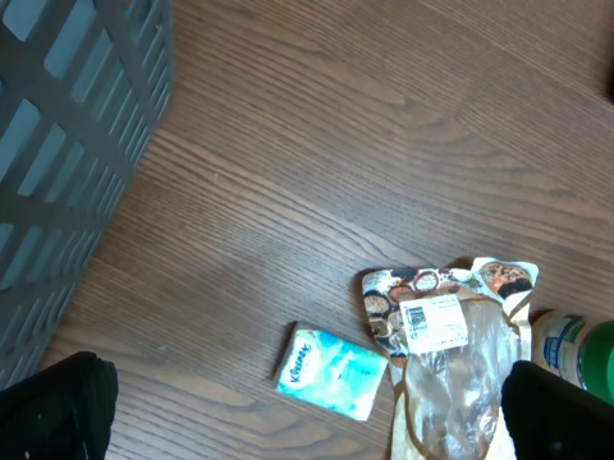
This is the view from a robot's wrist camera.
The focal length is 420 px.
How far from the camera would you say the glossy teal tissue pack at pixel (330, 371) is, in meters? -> 0.309 m
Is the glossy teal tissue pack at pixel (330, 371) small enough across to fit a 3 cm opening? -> No
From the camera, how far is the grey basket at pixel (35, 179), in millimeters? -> 157 mm
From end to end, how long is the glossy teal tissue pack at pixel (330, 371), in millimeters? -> 75 mm
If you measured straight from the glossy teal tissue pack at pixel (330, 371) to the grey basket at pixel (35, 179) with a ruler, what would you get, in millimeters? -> 231 mm
